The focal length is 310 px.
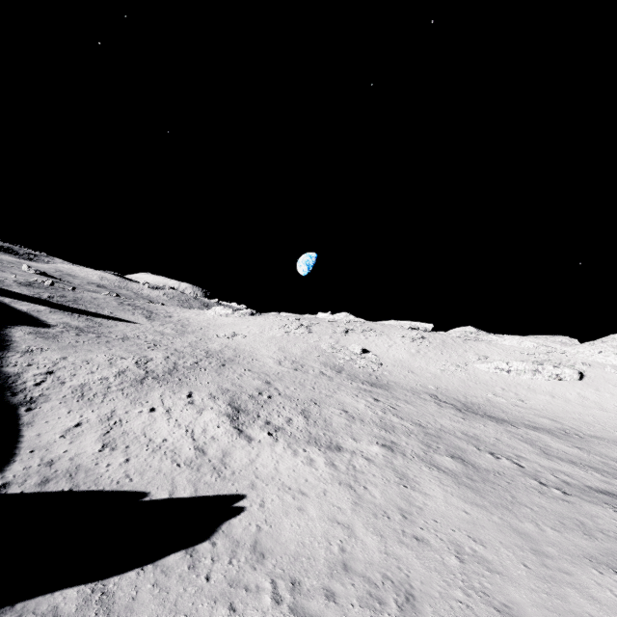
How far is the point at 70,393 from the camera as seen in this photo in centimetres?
1945

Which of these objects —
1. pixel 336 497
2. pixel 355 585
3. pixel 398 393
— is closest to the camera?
pixel 355 585

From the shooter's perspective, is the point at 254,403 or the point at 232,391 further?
the point at 232,391

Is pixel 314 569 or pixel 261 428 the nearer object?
pixel 314 569

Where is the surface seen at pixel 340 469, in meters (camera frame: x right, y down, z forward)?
(1.58, 7.91, 15.12)

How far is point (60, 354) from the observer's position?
84.3 feet

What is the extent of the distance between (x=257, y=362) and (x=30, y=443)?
2444cm

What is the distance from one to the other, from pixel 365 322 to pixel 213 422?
50.2 metres

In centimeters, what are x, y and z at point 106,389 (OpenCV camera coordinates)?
(-1381, 557, 2109)

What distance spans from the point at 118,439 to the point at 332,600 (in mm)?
12803

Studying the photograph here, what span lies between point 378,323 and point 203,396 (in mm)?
50507

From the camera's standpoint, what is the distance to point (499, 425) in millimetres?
26672

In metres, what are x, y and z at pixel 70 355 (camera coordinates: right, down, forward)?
(-20.09, 3.95, 26.08)

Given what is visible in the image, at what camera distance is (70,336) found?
3228 cm

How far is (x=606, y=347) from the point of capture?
49.3 meters

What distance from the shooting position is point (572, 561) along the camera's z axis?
9852 millimetres

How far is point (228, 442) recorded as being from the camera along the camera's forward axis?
17031mm

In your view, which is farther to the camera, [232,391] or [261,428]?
[232,391]

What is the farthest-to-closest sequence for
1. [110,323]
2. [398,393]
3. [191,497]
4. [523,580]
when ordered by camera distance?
[110,323] → [398,393] → [191,497] → [523,580]

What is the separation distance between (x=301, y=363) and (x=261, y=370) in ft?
29.1

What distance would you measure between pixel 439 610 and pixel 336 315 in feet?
226

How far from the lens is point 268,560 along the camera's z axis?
894cm

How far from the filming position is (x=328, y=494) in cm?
1298
